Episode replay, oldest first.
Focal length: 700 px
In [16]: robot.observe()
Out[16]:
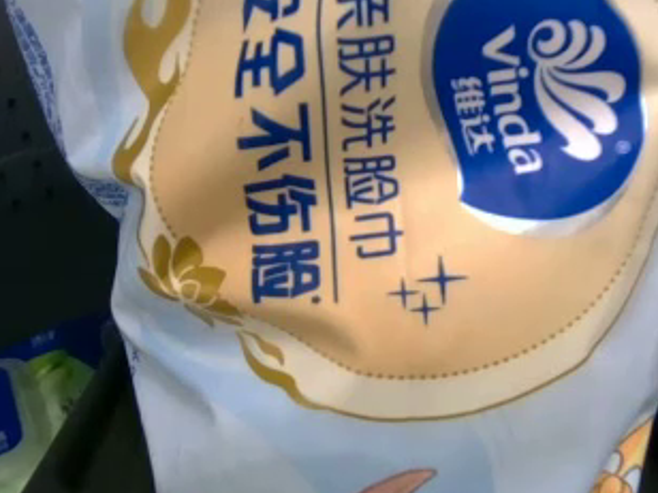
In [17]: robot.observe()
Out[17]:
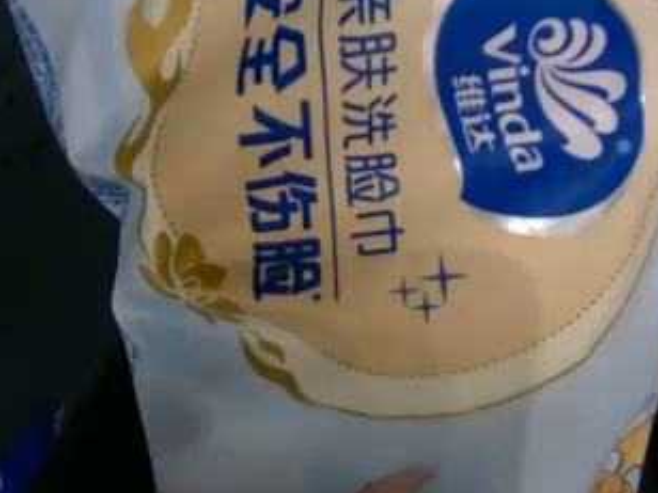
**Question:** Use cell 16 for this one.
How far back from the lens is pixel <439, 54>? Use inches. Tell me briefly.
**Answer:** Roughly 3 inches from the viewpoint.

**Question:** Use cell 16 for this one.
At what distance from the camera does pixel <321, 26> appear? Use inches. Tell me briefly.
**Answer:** Estimated at 3 inches.

